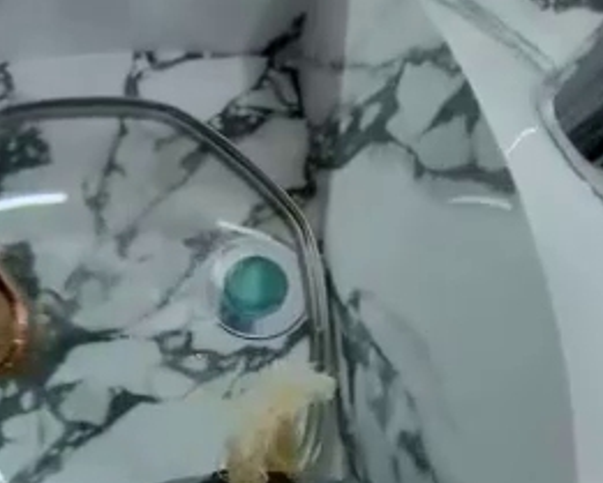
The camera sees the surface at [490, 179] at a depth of 8.3 cm.
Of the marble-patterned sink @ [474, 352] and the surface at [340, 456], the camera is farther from the surface at [340, 456].
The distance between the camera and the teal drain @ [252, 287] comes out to 18.6 cm.
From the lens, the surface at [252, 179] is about 21.9 cm away.
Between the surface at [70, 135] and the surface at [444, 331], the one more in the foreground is the surface at [444, 331].
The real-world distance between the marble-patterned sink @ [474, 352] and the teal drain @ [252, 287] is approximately 12.5 cm.
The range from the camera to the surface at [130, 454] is 13.1 cm.
